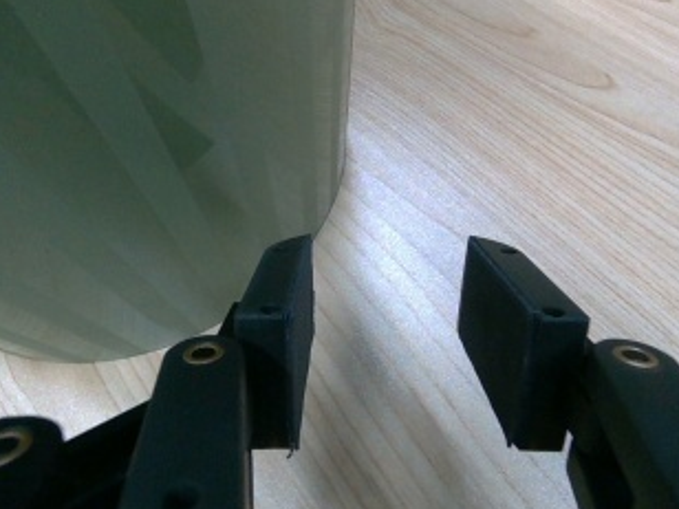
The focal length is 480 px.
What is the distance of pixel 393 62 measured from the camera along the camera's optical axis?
20.4 cm

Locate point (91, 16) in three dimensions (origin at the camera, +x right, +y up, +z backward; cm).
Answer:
(-3.2, 3.1, -6.2)

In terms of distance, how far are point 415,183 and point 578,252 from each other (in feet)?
0.19

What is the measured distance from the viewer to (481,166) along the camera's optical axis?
0.571ft

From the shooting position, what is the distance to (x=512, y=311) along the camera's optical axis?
0.08 m

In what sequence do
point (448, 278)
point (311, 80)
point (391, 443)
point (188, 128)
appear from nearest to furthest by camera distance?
point (188, 128) → point (311, 80) → point (391, 443) → point (448, 278)

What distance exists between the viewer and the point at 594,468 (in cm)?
6.6

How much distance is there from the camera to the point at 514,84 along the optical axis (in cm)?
19.3

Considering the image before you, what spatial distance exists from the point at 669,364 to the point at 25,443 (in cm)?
8.3

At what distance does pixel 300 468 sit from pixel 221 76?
0.10m

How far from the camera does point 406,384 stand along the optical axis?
0.450ft

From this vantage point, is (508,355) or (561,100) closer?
(508,355)

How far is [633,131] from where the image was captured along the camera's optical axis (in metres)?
0.18

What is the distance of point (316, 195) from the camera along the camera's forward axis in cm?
14.6

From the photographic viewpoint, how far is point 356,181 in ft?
0.57

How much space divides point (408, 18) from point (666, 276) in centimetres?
15.2

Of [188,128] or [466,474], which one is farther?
[466,474]

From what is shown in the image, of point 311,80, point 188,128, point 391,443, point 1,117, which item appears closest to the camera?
point 1,117

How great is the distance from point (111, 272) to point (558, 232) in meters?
0.14

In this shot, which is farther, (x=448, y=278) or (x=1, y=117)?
(x=448, y=278)

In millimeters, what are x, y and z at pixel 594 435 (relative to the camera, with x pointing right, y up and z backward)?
(36, -25, -67)

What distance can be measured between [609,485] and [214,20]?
0.288 ft

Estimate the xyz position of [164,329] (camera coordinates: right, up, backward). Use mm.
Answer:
(-50, -22, -138)
